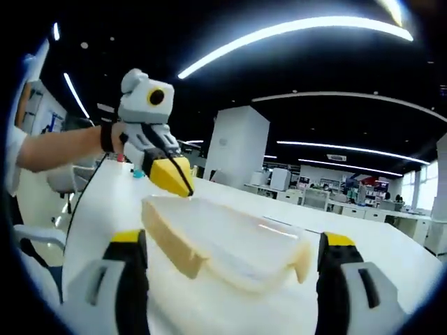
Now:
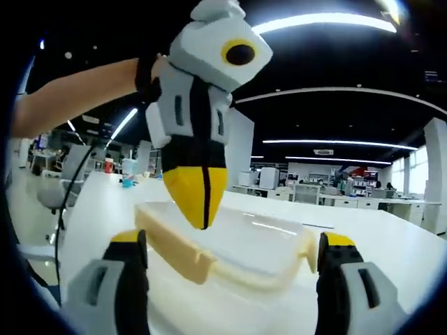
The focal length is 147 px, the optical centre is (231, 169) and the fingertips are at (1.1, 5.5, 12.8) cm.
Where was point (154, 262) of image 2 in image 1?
[155, 255]
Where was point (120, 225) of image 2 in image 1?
[127, 216]
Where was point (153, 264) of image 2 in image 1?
[154, 256]
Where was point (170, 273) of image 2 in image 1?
[168, 265]
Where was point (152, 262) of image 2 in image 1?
[153, 255]
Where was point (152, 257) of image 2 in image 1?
[155, 249]
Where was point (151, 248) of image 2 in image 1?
[154, 241]
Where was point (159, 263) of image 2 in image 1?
[160, 255]
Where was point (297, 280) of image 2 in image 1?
[286, 287]
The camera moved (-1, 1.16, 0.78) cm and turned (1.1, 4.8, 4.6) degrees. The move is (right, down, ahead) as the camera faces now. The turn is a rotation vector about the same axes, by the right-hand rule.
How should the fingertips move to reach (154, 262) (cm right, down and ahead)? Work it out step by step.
Match in image 1: (155, 255)
Lens distortion: too large to triangulate
Depth by eye: about 14.8 cm
Right of the camera: about -10.4 cm
Down from the camera: about 12.6 cm
From the fingertips = (right, down, depth) - fingertips = (-10.4, 12.6, 14.8) - (1.1, 5.5, 12.8) = (-11.5, 7.1, 2.0) cm
Is that point where the fingertips would close? no
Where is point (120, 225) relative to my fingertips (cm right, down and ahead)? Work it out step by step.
Match in image 1: (127, 216)
Lens distortion: too large to triangulate
Depth by eye: about 22.5 cm
Right of the camera: about -23.1 cm
Down from the camera: about 11.6 cm
From the fingertips = (right, down, depth) - fingertips = (-23.1, 11.6, 22.5) - (1.1, 5.5, 12.8) = (-24.2, 6.1, 9.7) cm
Is that point where the fingertips would close? no
